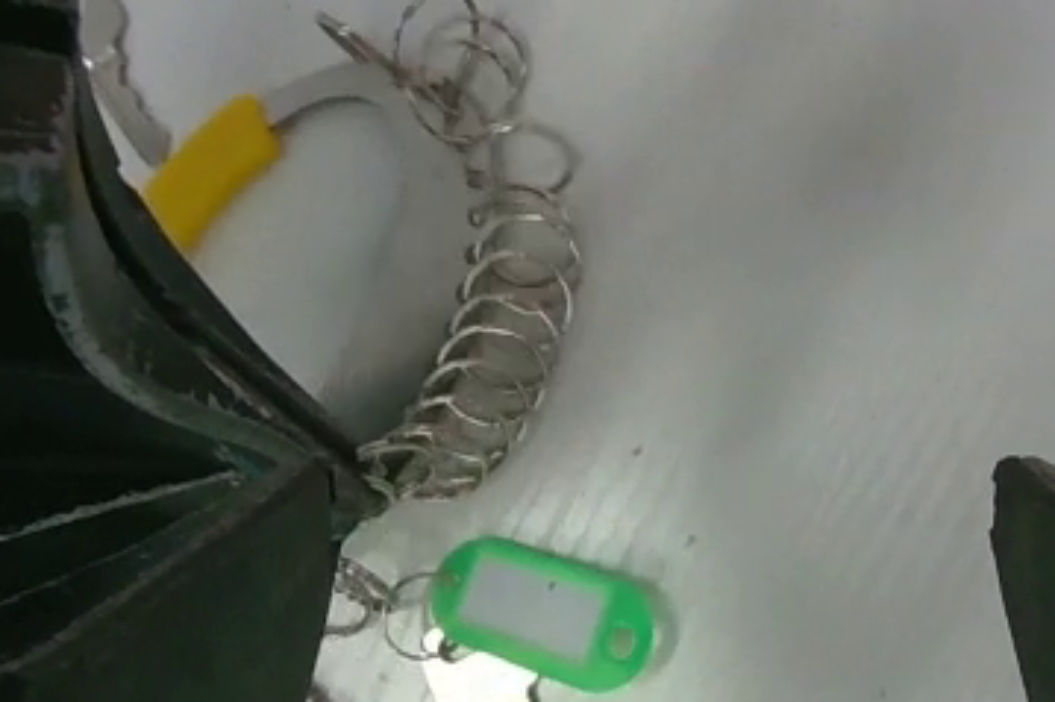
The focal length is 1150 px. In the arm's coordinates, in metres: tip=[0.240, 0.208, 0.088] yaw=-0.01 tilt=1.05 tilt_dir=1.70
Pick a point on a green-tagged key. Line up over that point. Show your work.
Green-tagged key: at (556, 618)
Spot straight below the gripper: (759, 491)
Offset right in the picture ~ -0.041 m
Offset up in the picture ~ -0.024 m
Picture right, in the arm's axes = (cos(yaw), sin(yaw)) = (cos(-0.01), sin(-0.01)) = (1.000, -0.010)
Picture up, in the arm's axes = (-sin(yaw), cos(yaw)) = (0.010, 1.000)
Move = offset right * picture right + offset up * picture up = -0.041 * (1.000, -0.010) + (-0.024) * (0.010, 1.000) = (-0.041, -0.024) m
Target = tip + move = (0.240, 0.208) + (-0.041, -0.024) = (0.199, 0.184) m
Distance to move = sqrt((-0.041)**2 + (-0.024)**2) = 0.048 m
Lined up already (within 0.02 m)? 0.048 >= 0.02, so no
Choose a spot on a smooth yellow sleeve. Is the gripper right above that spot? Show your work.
Smooth yellow sleeve: at (230, 148)
Spot straight below the gripper: (759, 491)
Offset right in the picture ~ -0.117 m
Offset up in the picture ~ 0.077 m
Picture right, in the arm's axes = (cos(yaw), sin(yaw)) = (cos(-0.01), sin(-0.01)) = (1.000, -0.010)
Picture up, in the arm's axes = (-sin(yaw), cos(yaw)) = (0.010, 1.000)
Move = offset right * picture right + offset up * picture up = -0.117 * (1.000, -0.010) + 0.077 * (0.010, 1.000) = (-0.116, 0.078) m
Target = tip + move = (0.240, 0.208) + (-0.116, 0.078) = (0.124, 0.286) m
Distance to move = sqrt((-0.116)**2 + 0.078**2) = 0.140 m
Lined up (within 0.02 m)? 0.140 >= 0.02, so no
